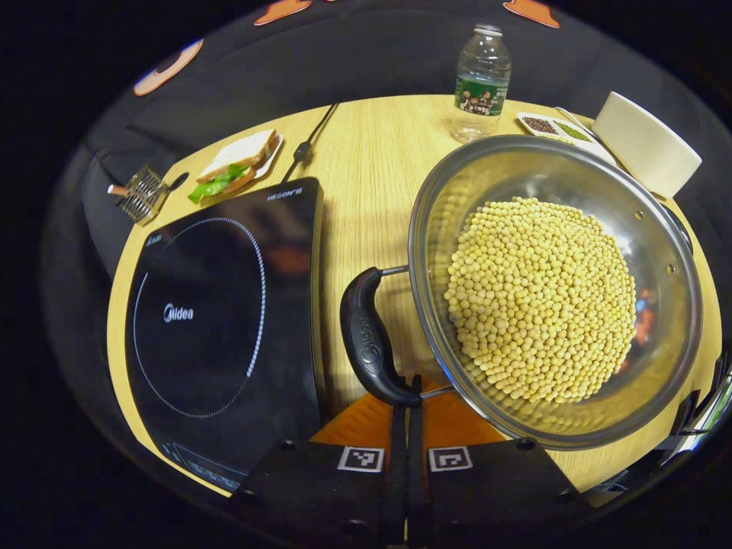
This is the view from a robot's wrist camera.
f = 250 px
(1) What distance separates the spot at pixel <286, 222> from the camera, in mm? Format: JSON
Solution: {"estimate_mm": 184}
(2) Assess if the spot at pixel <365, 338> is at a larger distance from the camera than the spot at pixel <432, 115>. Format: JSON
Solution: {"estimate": false}
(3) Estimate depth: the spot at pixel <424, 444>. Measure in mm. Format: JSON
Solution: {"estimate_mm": 67}
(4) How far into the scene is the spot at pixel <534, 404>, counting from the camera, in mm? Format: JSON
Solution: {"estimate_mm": 107}
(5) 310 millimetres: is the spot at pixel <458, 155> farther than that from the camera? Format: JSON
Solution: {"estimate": false}
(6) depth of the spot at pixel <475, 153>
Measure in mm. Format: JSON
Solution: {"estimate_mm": 141}
